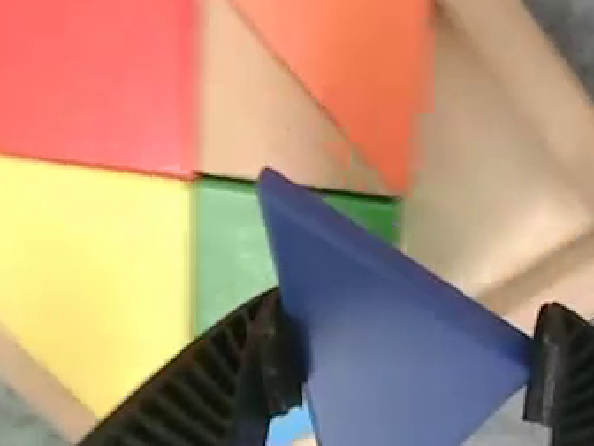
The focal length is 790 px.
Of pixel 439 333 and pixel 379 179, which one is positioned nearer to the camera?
pixel 439 333

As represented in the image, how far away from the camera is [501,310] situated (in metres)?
0.146

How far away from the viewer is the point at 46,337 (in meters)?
0.165

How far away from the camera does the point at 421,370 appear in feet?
0.381

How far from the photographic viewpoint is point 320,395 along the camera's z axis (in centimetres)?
12.3

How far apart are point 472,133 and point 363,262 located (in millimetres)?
36

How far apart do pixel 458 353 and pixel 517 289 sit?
0.036 m

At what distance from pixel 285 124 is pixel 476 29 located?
1.41 inches

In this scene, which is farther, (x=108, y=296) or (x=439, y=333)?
(x=108, y=296)

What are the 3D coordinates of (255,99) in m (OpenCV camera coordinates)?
(-0.007, -0.021, 0.136)

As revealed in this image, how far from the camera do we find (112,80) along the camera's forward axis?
139 millimetres

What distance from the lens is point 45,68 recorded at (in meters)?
0.140

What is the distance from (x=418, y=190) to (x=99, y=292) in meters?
0.064

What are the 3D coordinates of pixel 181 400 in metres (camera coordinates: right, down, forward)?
(-0.014, 0.023, 0.105)

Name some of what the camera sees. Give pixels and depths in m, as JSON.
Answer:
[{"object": "tray", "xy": [483, 15], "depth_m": 0.125}]

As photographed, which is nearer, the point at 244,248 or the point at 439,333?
the point at 439,333

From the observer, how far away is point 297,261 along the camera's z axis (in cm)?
11.1

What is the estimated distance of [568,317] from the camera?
11.6 cm
